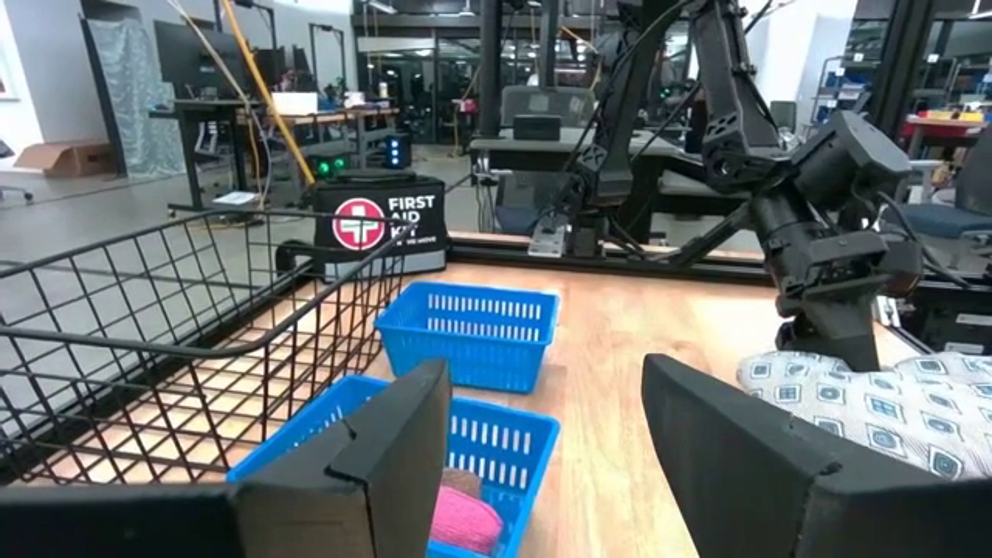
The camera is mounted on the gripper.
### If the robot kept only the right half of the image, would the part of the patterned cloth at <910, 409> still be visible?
yes

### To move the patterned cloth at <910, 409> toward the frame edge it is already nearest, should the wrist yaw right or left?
left

